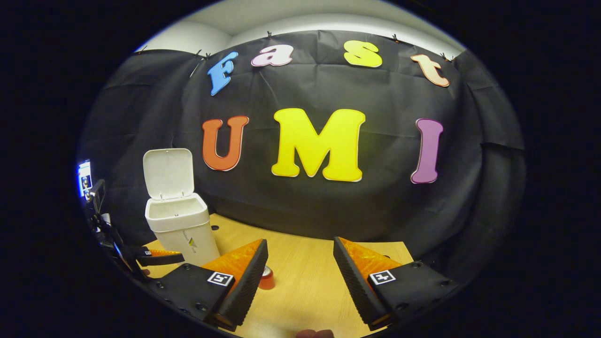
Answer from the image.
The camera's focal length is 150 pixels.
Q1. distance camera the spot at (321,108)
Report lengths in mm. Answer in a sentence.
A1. The camera sees the spot at (321,108) at a depth of 541 millimeters.

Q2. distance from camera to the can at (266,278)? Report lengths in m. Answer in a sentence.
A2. The can at (266,278) has a depth from the camera of 0.324 meters.

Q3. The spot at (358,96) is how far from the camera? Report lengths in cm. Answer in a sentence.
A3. From where the picture was taken, the spot at (358,96) is about 50.4 centimeters away.

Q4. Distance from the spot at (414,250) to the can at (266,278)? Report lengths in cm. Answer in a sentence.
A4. The can at (266,278) and the spot at (414,250) are 82.9 centimeters apart.

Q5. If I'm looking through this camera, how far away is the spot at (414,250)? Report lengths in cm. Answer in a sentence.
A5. The z-distance from the camera to the spot at (414,250) is 57.5 centimeters.

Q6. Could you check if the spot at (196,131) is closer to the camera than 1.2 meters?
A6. yes

